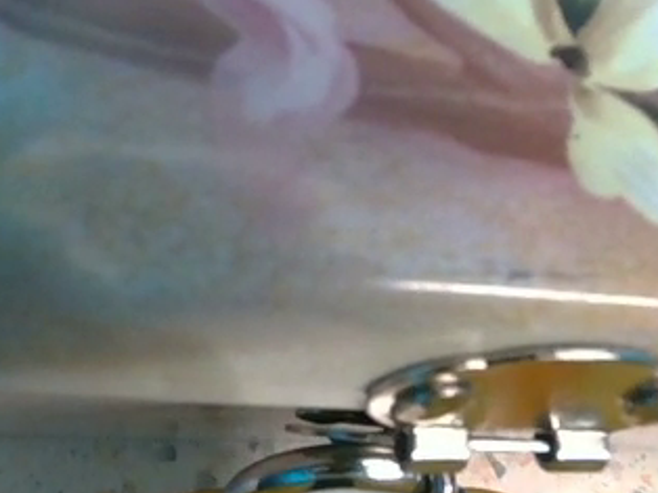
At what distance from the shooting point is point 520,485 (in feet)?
0.444

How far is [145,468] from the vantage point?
11.9 centimetres

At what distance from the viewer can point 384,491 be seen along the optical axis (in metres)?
0.076

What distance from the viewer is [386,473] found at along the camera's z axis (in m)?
0.075
